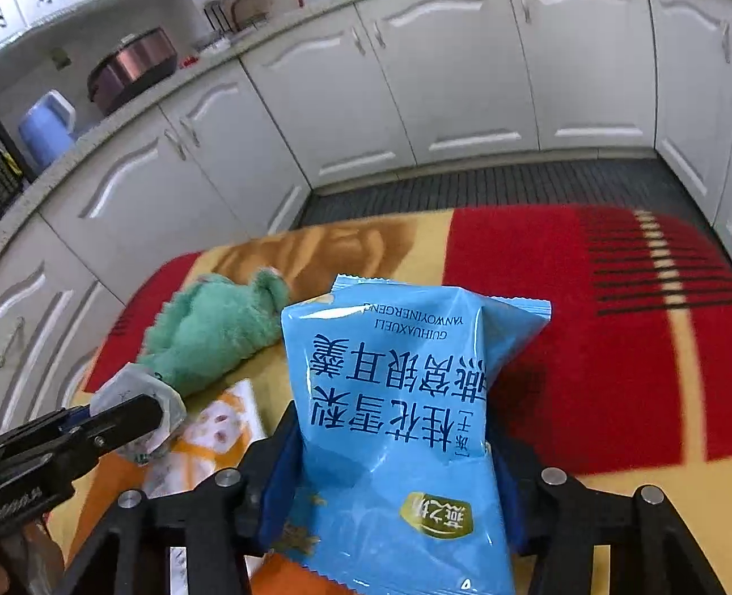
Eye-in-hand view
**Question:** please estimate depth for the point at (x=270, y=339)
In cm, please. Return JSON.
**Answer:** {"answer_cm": 20}

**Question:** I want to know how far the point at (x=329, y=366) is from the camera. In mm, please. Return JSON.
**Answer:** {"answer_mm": 100}

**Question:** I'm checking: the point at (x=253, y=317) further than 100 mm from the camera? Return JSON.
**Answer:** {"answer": true}

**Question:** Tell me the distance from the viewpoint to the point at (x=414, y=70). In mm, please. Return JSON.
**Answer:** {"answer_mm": 946}

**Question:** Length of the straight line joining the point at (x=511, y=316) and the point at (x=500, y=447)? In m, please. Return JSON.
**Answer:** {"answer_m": 0.04}

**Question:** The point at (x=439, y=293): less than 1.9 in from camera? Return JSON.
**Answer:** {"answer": false}

